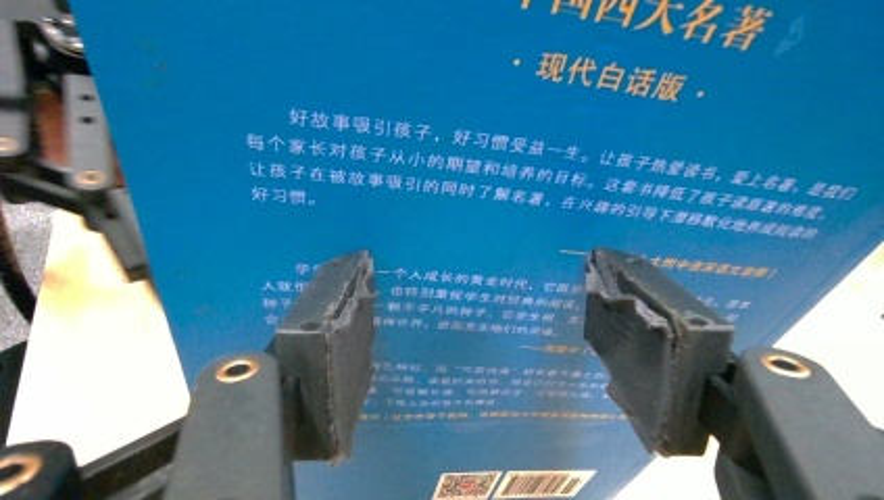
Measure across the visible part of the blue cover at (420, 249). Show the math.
True size ≈ 15.8 cm
Edge pixels: (149, 249), (870, 249)
Apparent size = 870 - 149 = 721 px
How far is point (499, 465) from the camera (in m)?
0.187
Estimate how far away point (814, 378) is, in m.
0.063
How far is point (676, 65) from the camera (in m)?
0.075
